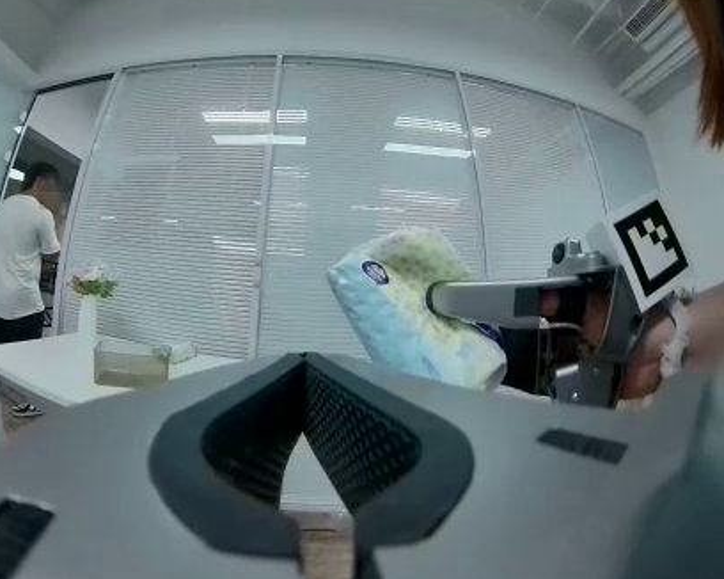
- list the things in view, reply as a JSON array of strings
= ["gripper", "soft plastic package", "second gripper with a black and white square tag", "person in white shirt", "flowers in a vase", "basket", "white table", "glass partition with blinds"]
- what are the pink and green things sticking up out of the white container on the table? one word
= Flowers
- Let me know the depth of the small vase at (93,293). Measure in inches. Digits only.
= 29.0
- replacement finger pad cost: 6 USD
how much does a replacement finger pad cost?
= A replacement finger pad costs 6 USD.
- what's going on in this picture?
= In an office-like room with blinds behind glass, a hand-held gripper on the right holds a soft plastic package while another gripper sits in the foreground.
